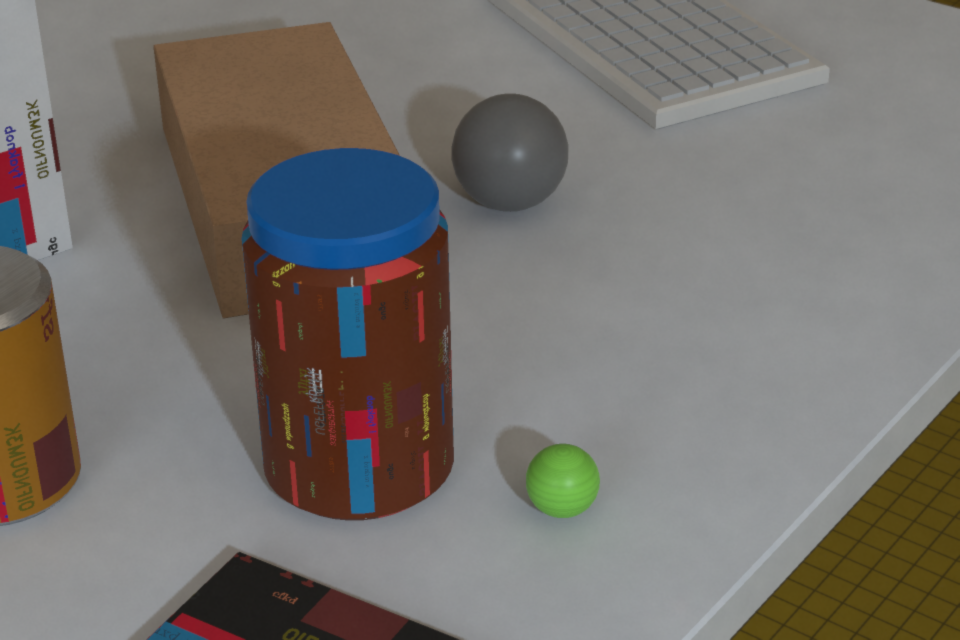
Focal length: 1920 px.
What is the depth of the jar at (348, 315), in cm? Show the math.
Actual size ≈ 16.6 cm
Edges: (340, 148), (359, 519)
Apparent size = sqrt((359 - 340)^2 + (519 - 148)^2) = 371 px
Depth = focal length * actual size / apparent size = 1920 * 16.6 / 371 = 85.9 cm
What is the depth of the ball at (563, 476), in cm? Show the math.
Actual size ≈ 3.3 cm
Edges: (563, 444), (563, 517)
Apparent size = 517 - 444 = 73 px
Depth = focal length * actual size / apparent size = 1920 * 3.3 / 73 = 86.8 cm
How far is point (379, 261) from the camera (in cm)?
79.7
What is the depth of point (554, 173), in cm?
107.3
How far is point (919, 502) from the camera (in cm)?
234.1
